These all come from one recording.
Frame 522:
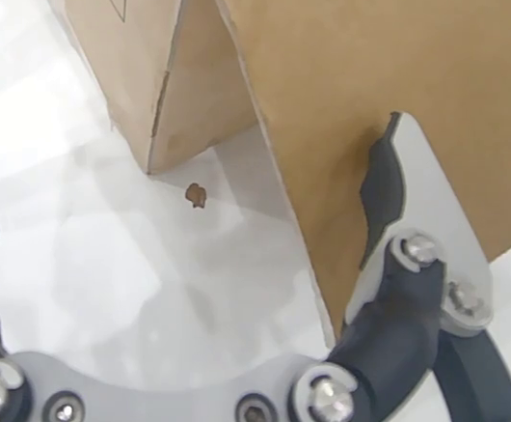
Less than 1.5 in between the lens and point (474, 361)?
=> No.
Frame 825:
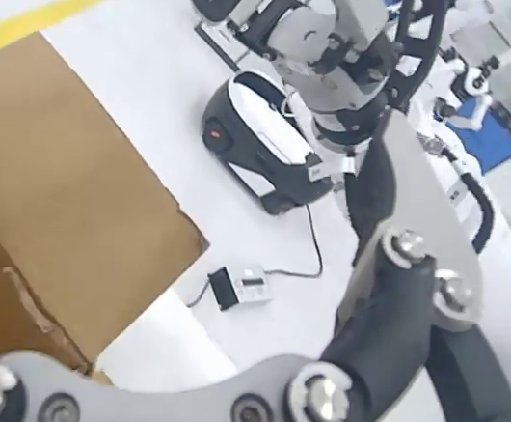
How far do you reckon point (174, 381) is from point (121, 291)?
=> About 11.5 in.
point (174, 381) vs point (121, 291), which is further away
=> Point (174, 381).
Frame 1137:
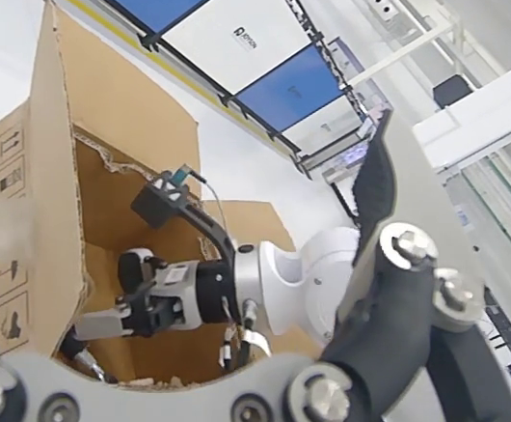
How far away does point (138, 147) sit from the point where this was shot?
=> About 20.7 in.
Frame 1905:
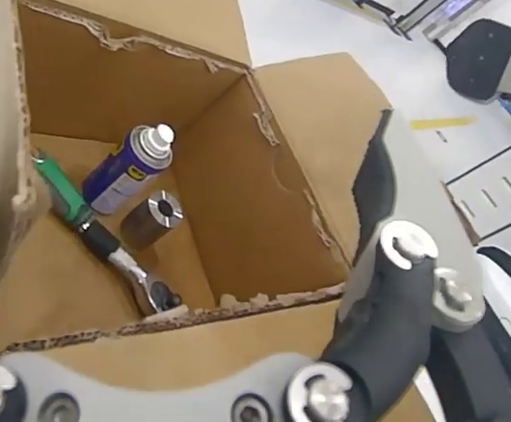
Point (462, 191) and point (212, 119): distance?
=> About 111.7 in.
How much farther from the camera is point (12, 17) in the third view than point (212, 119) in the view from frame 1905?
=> 48.2 in.
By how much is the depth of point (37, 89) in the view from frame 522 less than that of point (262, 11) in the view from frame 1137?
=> 125.0 in.
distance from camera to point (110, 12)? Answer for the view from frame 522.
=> About 6.6 in.
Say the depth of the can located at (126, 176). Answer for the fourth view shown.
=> About 15.8 in.
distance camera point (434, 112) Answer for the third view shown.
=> About 253.0 in.
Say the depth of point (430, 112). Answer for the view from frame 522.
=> About 6.1 in.
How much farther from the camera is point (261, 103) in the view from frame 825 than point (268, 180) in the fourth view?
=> 66.3 in.
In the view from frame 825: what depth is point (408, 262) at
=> About 3.8 in.
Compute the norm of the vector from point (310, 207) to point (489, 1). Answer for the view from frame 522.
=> About 3.6 in.
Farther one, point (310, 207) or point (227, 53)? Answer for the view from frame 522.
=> Point (227, 53).
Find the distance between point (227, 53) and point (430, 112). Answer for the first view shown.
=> About 2.8 in.
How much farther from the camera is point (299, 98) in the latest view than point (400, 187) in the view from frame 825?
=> 15.5 in.
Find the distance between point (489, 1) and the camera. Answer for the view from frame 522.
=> About 6.1 in.
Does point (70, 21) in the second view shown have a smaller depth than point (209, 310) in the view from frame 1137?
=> No.
